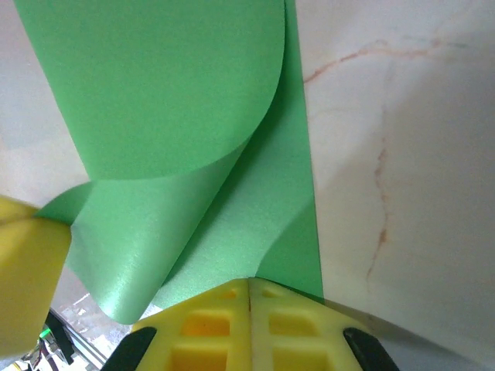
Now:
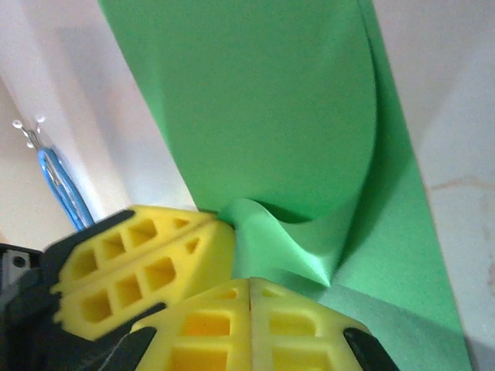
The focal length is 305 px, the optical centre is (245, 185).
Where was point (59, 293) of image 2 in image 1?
out of view
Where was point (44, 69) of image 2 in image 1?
out of view
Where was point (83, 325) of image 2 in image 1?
out of view
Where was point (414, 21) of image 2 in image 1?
out of view
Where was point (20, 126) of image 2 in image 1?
out of view
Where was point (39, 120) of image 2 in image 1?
out of view
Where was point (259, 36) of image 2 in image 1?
out of view
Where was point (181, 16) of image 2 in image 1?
out of view
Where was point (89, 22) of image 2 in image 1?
out of view
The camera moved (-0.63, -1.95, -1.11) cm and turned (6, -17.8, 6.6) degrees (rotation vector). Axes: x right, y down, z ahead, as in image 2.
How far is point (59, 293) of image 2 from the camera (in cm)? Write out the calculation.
In image 1: out of view, so can't triangulate
Depth: about 10.8 cm
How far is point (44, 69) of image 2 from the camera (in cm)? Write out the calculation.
In image 1: out of view, so can't triangulate
Depth: about 25.7 cm
